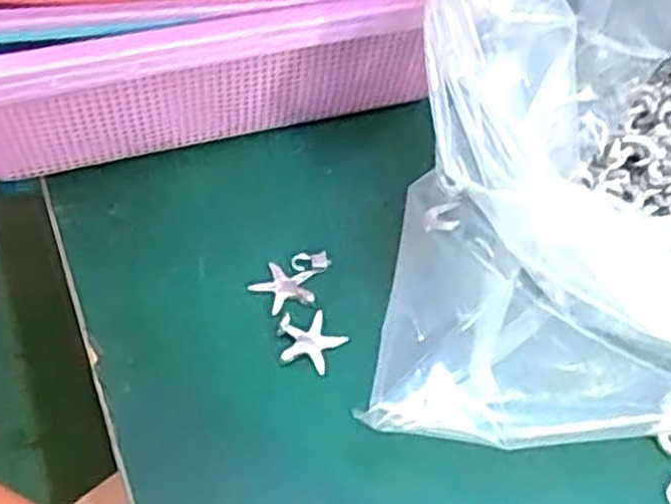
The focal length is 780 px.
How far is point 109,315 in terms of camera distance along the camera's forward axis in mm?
344

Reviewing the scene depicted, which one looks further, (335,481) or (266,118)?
(266,118)

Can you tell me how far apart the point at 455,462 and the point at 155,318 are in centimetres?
14.1

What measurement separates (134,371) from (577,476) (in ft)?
0.601

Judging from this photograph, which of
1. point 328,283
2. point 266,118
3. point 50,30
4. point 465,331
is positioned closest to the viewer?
point 465,331

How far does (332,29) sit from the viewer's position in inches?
13.64

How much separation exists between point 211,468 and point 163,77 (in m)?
0.165

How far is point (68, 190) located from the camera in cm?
38.9

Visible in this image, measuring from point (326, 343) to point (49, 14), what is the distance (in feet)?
0.589

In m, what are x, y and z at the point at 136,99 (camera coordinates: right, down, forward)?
(-0.088, -0.067, 0.348)

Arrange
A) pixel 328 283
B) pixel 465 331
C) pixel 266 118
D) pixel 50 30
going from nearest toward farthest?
1. pixel 465 331
2. pixel 50 30
3. pixel 328 283
4. pixel 266 118

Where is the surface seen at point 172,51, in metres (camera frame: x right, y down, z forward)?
(-0.067, -0.082, 0.322)

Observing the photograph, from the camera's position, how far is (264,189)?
1.307 feet

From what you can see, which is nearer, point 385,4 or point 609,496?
point 609,496

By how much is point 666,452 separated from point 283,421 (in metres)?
0.154

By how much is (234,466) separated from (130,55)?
168 mm

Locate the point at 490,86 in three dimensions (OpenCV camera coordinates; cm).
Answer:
(6.0, -6.4, 30.4)

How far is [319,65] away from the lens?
14.82 inches

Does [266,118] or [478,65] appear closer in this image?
[478,65]

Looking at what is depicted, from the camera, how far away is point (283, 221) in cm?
38.2

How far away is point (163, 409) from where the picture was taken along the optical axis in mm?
320

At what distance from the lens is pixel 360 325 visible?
0.345 m

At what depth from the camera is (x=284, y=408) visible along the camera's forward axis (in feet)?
1.054
